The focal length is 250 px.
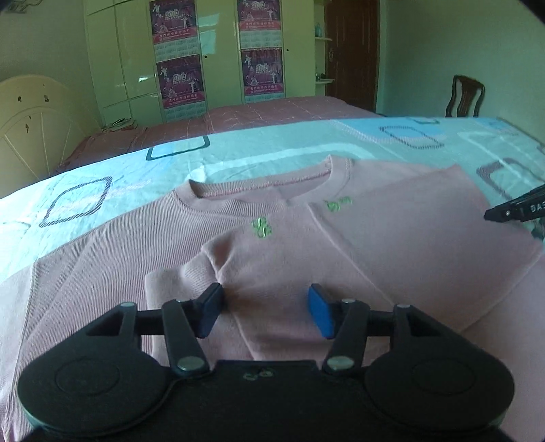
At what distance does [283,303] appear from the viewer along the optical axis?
14.8 cm

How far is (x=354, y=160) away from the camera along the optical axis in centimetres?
29.7

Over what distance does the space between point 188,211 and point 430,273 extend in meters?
0.214

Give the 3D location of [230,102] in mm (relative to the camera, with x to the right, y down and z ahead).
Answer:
(-337, -1180, 2103)

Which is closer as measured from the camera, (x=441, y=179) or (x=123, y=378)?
(x=123, y=378)

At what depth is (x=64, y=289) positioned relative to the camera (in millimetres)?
159

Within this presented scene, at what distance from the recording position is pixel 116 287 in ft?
0.535

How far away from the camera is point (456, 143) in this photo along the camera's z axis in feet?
1.281

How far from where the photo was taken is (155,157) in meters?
0.357

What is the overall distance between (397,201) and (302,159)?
136 millimetres

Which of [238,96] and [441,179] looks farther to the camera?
[238,96]

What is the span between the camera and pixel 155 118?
198.1cm

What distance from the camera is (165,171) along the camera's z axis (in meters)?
0.314

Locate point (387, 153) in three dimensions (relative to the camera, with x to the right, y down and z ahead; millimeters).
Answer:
(178, -116, 333)

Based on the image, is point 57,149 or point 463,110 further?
point 463,110

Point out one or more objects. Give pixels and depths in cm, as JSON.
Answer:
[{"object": "wooden chair", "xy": [465, 97], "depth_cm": 162.2}, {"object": "light blue patterned sheet", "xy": [102, 177], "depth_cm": 32.8}, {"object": "brown door", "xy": [351, 51], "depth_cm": 241.5}, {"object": "sleeve cuff", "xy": [170, 282], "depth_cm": 16.3}]

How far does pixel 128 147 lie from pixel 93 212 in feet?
4.271

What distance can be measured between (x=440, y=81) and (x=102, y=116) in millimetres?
3404
